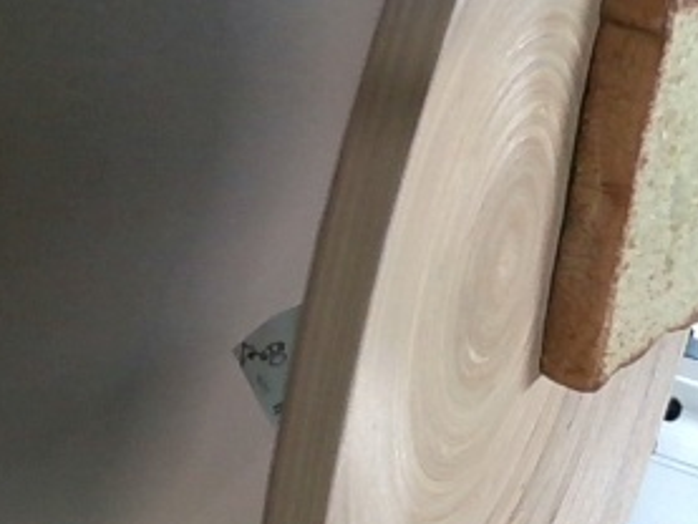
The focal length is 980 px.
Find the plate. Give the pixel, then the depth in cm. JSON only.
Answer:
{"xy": [474, 333], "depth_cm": 20.0}

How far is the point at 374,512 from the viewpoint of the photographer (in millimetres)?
173

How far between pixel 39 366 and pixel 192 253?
86 millimetres

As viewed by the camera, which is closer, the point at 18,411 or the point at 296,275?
the point at 18,411

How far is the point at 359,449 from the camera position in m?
0.17

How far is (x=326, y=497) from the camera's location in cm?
11.7

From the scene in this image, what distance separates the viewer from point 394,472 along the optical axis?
7.17 inches

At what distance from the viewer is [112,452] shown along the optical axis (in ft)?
1.12

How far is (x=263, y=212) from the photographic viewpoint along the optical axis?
40.4 cm

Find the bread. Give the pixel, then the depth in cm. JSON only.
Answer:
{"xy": [691, 162], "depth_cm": 22.3}

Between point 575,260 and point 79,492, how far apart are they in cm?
19.6

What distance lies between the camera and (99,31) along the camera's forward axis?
0.27 m

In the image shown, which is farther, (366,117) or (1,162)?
(1,162)

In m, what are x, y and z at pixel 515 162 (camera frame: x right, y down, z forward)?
(0.032, -0.019, 0.191)

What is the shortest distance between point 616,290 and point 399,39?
116mm

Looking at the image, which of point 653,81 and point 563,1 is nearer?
point 563,1

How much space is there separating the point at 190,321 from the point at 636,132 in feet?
0.68

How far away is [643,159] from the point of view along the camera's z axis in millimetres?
210

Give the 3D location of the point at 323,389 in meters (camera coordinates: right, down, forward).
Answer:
(-0.003, 0.016, 0.118)
